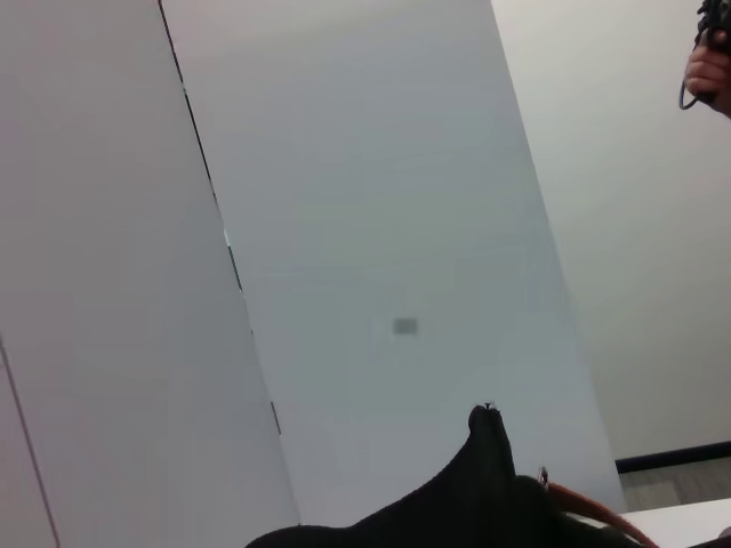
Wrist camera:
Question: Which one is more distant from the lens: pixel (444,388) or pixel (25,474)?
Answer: pixel (444,388)

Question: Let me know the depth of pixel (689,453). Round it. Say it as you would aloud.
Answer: ninety-eight inches

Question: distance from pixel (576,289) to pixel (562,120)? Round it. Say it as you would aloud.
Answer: twenty-three inches

